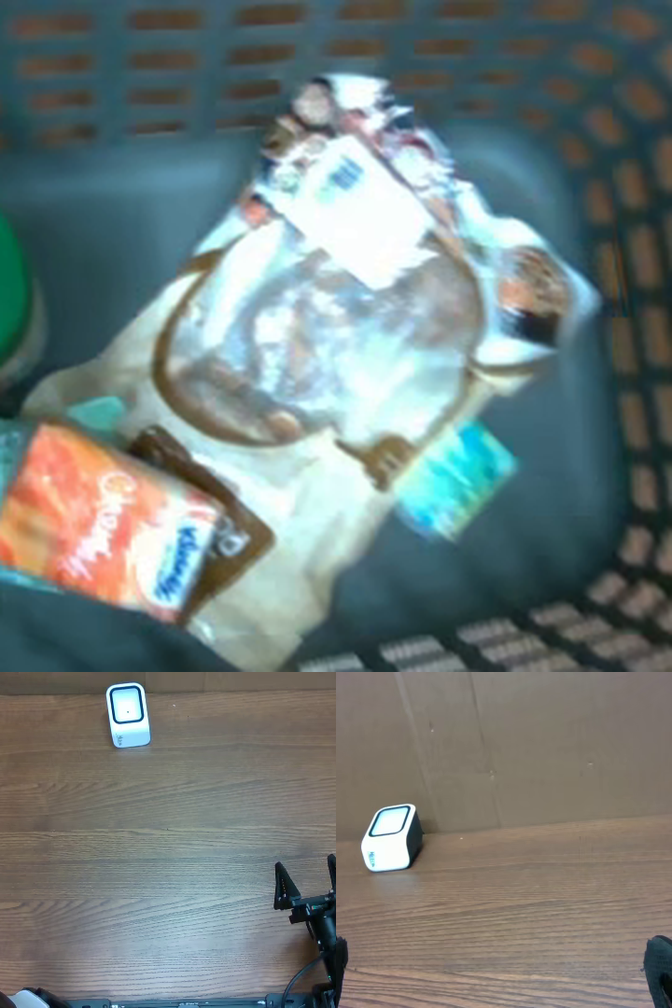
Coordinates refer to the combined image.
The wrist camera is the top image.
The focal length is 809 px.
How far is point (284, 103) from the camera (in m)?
0.326
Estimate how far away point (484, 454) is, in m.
0.350
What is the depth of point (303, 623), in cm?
34.8
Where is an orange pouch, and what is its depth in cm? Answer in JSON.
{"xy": [98, 536], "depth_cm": 27.8}
